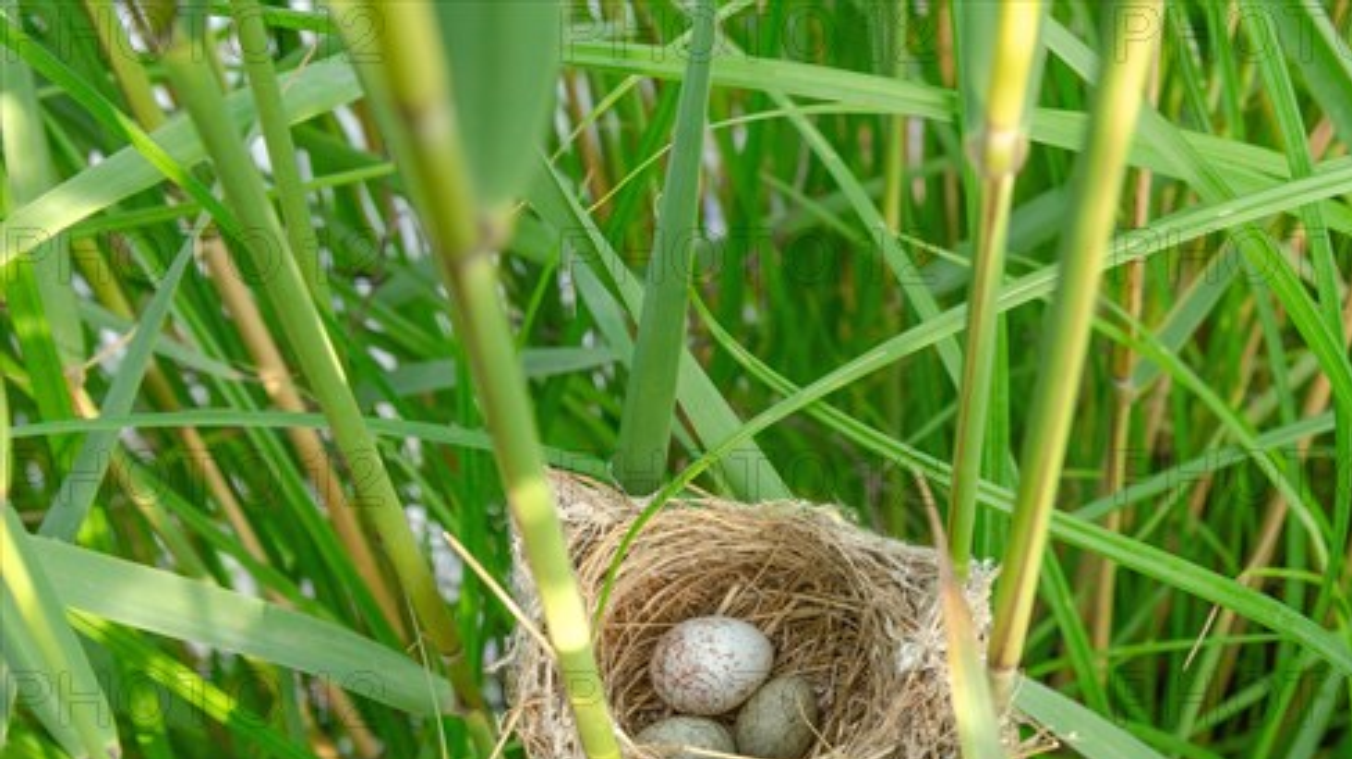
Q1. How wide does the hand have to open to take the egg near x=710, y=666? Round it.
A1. 2 cm

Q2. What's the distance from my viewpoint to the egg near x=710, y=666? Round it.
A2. 48 cm

